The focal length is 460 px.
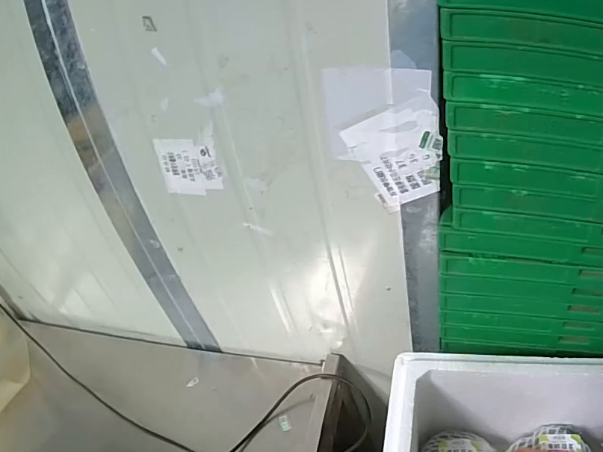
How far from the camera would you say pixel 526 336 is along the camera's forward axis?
485 mm

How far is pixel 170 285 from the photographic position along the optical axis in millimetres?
720

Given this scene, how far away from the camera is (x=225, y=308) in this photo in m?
0.715

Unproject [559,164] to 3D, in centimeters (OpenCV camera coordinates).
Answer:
(21.9, -6.1, 35.3)

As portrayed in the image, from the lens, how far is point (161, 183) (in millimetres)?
567

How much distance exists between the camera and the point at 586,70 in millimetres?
295

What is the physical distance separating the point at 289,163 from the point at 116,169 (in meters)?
0.256

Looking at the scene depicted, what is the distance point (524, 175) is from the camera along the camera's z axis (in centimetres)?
37.4

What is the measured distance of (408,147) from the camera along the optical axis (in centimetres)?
42.5

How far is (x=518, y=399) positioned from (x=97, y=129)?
62.4 cm

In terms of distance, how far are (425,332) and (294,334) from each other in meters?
0.215

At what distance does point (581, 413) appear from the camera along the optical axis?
470 mm

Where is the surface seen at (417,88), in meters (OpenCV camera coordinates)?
(0.094, -0.122, 0.381)

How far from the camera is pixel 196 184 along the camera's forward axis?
1.806 ft

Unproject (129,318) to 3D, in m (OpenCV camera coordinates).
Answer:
(-0.351, 0.163, 0.856)

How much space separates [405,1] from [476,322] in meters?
0.364
